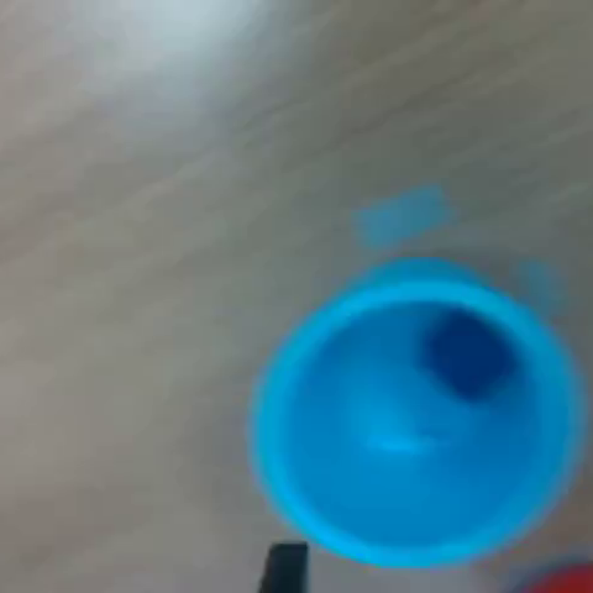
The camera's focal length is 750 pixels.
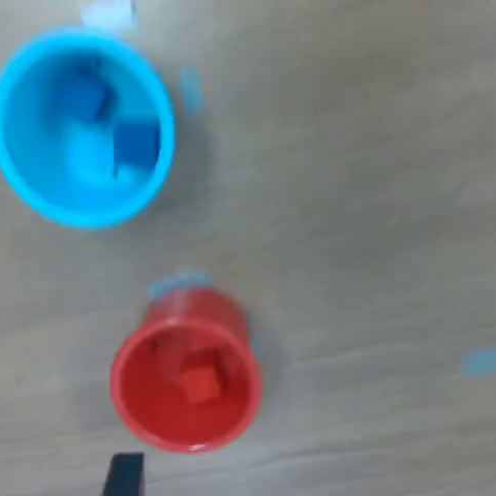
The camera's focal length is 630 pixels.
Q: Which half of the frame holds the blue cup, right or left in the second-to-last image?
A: Right.
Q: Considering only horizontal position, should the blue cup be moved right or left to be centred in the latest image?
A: Right.
